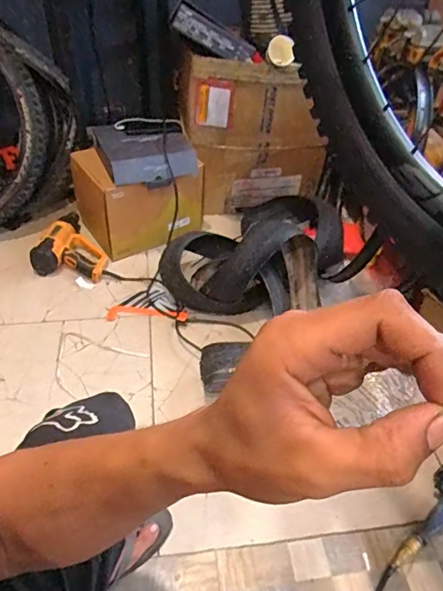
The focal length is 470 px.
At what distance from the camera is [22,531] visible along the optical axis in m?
0.312

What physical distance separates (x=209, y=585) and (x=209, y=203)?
1107mm

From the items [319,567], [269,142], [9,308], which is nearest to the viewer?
[319,567]

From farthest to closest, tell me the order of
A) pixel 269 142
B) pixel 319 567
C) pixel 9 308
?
pixel 269 142, pixel 9 308, pixel 319 567

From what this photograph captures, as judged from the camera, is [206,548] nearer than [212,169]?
Yes

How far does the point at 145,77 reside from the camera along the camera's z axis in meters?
1.681

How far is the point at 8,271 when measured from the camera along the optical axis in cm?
134.7

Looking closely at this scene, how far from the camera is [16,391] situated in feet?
3.577

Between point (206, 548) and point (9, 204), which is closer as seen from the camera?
point (206, 548)

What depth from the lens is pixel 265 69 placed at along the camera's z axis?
1.294m

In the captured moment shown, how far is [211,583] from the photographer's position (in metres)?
0.811

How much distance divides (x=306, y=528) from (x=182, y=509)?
237mm

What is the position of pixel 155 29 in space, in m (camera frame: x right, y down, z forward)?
(-0.214, -0.862, 1.522)

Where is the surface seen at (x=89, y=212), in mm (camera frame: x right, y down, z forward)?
(-426, -267, 1517)

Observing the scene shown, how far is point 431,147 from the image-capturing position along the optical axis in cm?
138.7

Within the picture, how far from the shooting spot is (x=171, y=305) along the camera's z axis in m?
1.288

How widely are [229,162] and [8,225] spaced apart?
71.5 cm

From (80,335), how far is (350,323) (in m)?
1.118

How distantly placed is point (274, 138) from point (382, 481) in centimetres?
135.5

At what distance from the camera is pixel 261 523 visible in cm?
89.2

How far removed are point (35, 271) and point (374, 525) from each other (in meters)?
1.054

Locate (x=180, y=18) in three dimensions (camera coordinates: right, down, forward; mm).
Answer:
(-106, -712, 1209)

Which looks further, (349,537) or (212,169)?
(212,169)
